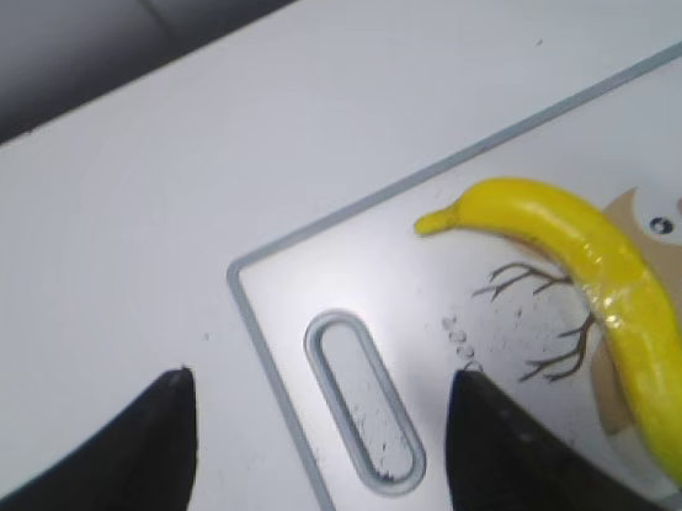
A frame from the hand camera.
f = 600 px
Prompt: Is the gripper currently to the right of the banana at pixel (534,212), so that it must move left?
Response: no

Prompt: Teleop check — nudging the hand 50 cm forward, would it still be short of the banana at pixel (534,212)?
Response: no

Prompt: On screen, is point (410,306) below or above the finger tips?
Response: above

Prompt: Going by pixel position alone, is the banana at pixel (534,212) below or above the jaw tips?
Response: above

